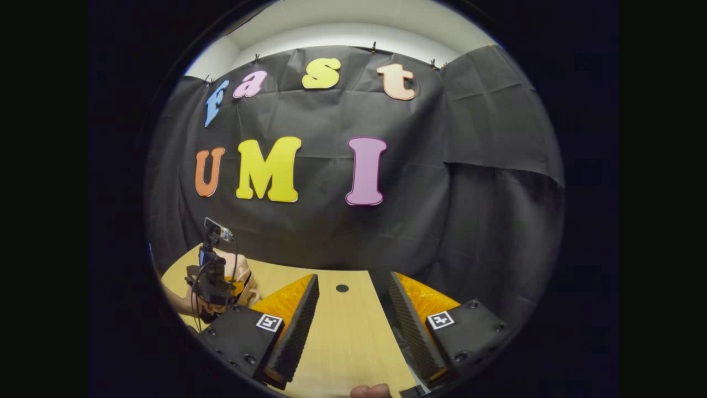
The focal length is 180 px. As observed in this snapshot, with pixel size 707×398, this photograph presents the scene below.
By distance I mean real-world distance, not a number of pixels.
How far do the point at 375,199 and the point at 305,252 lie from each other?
0.426 m

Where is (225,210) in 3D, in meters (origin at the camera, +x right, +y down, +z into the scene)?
(-0.631, -0.027, 0.746)

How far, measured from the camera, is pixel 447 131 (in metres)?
0.731

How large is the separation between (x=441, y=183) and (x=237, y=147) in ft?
3.328

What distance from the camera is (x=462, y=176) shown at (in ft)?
2.356

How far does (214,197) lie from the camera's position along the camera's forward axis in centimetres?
72.4

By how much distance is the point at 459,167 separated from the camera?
725 millimetres

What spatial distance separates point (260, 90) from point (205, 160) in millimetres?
502

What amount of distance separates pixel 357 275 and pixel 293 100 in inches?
38.73

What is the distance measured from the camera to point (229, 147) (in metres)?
0.683

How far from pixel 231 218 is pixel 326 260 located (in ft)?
1.771

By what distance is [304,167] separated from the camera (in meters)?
0.729

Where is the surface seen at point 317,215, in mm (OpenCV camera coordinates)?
(-149, -2, 780)

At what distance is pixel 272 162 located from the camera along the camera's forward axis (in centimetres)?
71.4

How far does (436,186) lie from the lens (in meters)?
0.801

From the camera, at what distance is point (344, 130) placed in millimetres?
701

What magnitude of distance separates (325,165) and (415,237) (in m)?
0.566

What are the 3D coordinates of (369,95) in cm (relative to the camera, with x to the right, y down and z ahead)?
(8.1, -63.1, 66.5)
